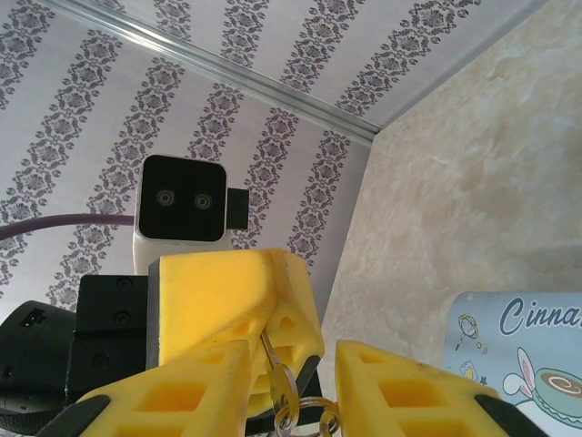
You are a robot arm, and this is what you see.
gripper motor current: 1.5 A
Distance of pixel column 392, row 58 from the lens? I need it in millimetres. 622 millimeters.
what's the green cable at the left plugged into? the cable at the left is actually purple, and it seems to run to the black and white device with two lenses.
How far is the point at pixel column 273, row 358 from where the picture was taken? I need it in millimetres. 100 millimeters.
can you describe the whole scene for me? yellow gripper parts fill the bottom of the view, with some small metal rings between the fingers and black robot parts at the left. behind them is a black and white device with two lenses, against a pale wall with dark floral stripes. on the right is a beige marbled surface with part of a light blue cartoon mat on it.
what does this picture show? a close view of yellow gripper fingers with metal rings between them, over a beige surface with a light blue printed mat.
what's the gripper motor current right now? 1.5 A
